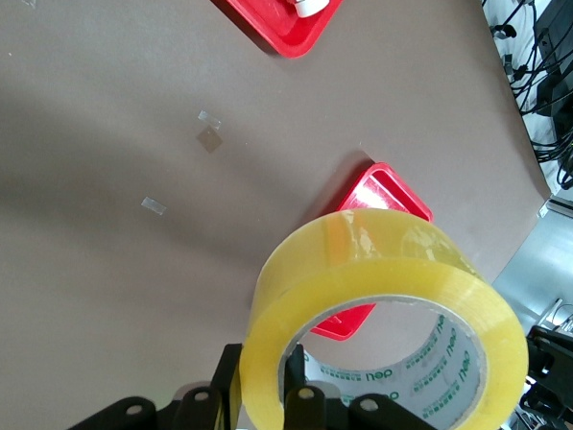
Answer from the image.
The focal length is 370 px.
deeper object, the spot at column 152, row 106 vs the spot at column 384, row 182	The spot at column 384, row 182.
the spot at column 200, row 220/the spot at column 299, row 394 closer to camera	The spot at column 299, row 394.
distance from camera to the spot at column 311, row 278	12.3 cm.
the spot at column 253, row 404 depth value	14.4 cm.
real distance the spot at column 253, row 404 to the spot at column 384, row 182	58.1 cm.
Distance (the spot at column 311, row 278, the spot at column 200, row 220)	43.3 cm.
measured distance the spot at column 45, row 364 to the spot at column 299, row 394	53.0 cm.
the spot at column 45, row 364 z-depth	50.0 cm.
